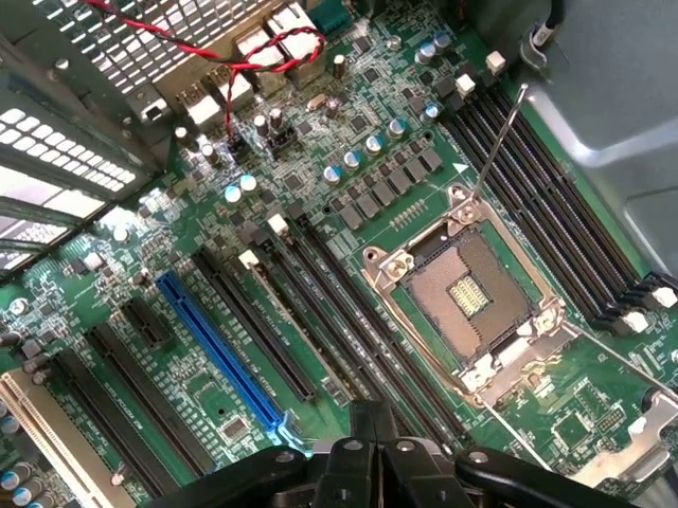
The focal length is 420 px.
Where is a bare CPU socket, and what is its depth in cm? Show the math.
Position in the image: (466, 296)
Endpoints: (411, 339), (527, 254)
Apparent size = sqrt((527 - 411)^2 + (339 - 254)^2) = 144 px
Real size: about 7.8 cm
Distance = focal length * real size / apparent size = 420 * 7.8 / 144 = 22.8 cm
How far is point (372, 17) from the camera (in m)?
0.218
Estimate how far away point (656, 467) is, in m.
0.158
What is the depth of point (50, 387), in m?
0.198
